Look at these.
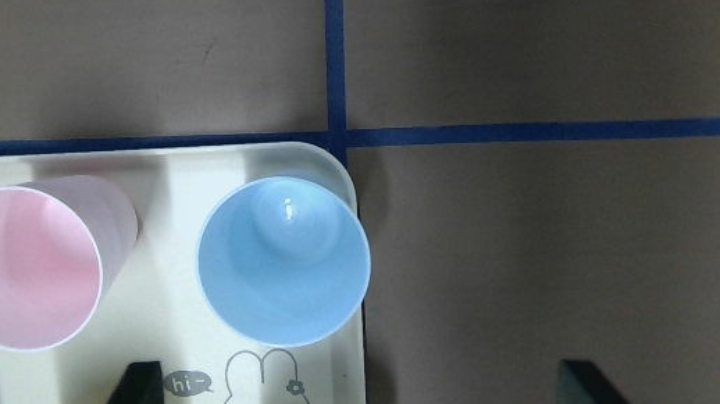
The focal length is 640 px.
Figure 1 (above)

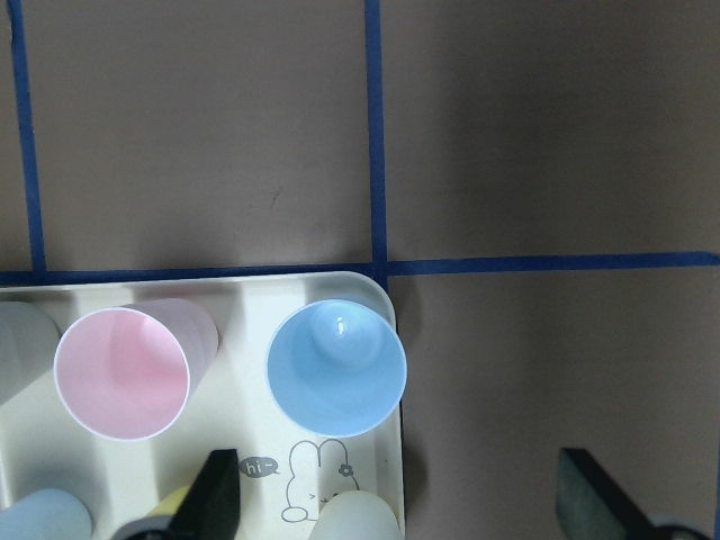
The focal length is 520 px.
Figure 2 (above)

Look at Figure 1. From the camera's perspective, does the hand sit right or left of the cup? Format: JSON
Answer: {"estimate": "right"}
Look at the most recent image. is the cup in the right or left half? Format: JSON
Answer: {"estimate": "left"}
